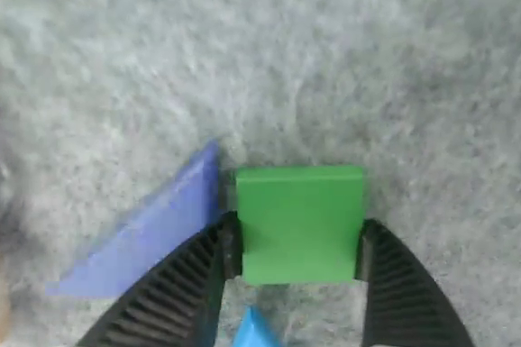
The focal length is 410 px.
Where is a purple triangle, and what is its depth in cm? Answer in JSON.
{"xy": [145, 232], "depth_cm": 11.7}
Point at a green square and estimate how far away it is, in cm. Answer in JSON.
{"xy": [299, 220], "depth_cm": 11.2}
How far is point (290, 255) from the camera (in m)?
0.116
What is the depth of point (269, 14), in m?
0.103
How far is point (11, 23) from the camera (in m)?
0.103
